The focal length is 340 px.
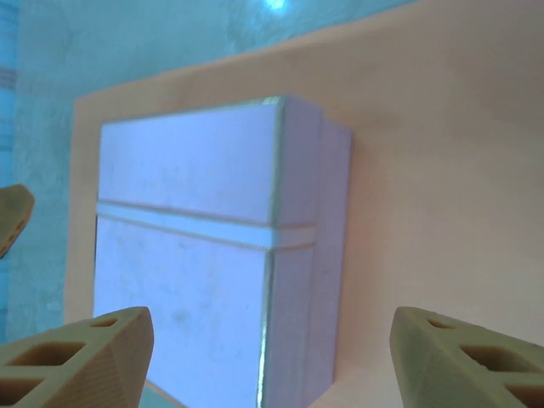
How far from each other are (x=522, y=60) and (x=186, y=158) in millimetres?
154

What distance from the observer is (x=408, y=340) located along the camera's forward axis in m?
0.084

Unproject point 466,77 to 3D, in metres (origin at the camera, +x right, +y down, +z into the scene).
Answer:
(0.090, -0.057, 0.152)

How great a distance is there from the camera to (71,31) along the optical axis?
1.352 feet

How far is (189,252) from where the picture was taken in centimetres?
16.4

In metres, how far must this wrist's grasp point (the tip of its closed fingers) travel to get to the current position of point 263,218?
0.050

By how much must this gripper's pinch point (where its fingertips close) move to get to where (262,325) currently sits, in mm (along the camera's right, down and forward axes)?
(-4, 16, 42)

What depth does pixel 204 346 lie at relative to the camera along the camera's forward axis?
157 mm

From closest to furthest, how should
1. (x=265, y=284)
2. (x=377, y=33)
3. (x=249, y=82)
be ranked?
(x=265, y=284)
(x=377, y=33)
(x=249, y=82)

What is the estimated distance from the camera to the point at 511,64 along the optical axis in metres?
0.142

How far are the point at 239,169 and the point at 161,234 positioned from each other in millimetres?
65

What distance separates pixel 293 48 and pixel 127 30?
0.697 feet

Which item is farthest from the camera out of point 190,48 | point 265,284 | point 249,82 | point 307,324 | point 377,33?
point 190,48

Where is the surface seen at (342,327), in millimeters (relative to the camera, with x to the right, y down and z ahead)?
(40, 70, 187)

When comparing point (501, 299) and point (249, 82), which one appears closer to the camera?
point (501, 299)

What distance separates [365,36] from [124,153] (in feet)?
0.504

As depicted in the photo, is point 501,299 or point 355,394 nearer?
point 501,299

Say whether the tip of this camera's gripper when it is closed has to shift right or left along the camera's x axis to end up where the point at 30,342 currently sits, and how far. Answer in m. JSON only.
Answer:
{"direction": "left", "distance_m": 0.052}

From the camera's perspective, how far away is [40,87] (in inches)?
18.76

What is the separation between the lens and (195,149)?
0.530 ft

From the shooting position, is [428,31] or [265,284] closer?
[265,284]

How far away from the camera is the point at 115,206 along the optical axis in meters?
0.205

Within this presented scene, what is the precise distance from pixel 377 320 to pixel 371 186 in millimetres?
71

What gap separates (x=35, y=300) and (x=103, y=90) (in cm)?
32.9

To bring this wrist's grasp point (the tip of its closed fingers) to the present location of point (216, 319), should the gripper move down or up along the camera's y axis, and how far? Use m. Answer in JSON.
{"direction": "down", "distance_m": 0.020}

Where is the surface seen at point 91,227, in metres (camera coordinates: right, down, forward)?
(-0.201, 0.029, 0.375)

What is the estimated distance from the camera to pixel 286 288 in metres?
0.141
